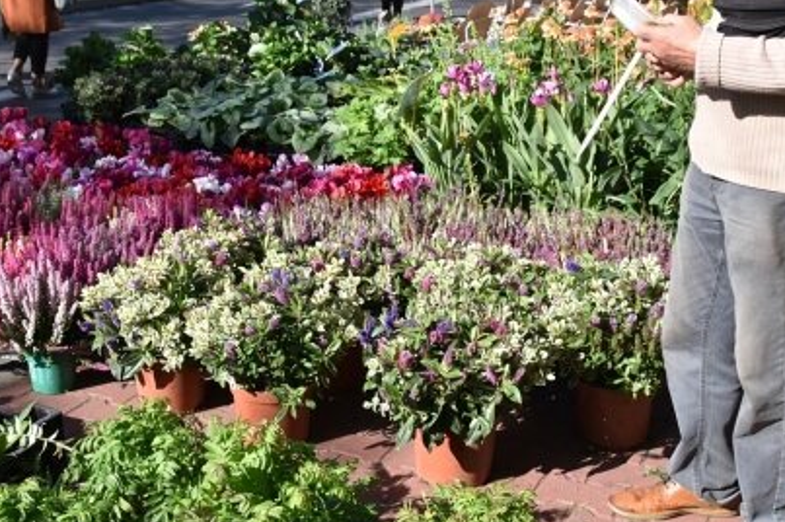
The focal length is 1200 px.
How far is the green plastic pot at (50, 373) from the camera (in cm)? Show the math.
Opposite edges: (27, 373), (76, 373)
Actual size ≈ 16.8 cm
Size in pixels = 76 - 27 = 49 px
Distance from the camera = focal length × actual size / size in pixels = 1200 × 16.8 / 49 = 411.4 cm
